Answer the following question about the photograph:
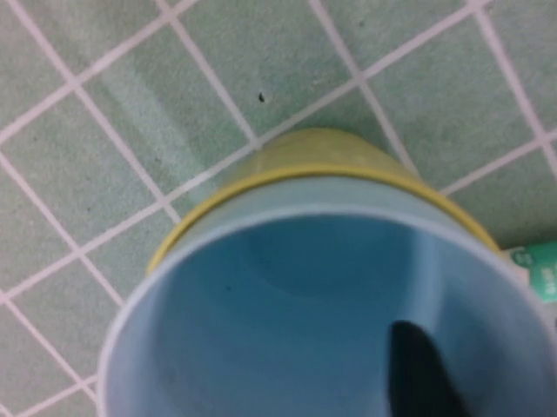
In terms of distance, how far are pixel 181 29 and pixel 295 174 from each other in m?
0.104

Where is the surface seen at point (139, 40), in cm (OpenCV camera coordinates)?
(-4.5, -6.0, 18.2)

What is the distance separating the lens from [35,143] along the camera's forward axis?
0.196 m

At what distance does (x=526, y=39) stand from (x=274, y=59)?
0.275ft

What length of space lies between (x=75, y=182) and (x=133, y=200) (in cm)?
2.3

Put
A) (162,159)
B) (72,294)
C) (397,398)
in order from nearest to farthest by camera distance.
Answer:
(397,398), (162,159), (72,294)

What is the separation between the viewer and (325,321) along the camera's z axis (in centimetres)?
17.3

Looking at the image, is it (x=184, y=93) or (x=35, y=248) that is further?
(x=35, y=248)

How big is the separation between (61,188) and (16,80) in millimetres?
41

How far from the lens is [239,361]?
14.5 cm

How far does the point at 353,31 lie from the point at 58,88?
0.345ft

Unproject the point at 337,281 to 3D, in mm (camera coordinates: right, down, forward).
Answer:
(24, 24, 192)

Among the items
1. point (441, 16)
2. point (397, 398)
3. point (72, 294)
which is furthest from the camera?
point (72, 294)

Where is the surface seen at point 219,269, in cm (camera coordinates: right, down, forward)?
(-1.7, 1.7, 16.8)

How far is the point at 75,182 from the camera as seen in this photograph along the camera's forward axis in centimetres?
20.0

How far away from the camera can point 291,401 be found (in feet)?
0.462

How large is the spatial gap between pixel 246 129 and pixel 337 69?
0.125 feet

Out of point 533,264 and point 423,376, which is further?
point 533,264

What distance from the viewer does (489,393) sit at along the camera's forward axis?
0.363 ft

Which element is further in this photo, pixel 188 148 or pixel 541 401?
pixel 188 148

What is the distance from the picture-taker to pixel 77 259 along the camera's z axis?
21.1cm

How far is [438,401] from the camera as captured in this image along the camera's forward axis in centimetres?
8.2

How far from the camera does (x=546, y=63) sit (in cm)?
17.9
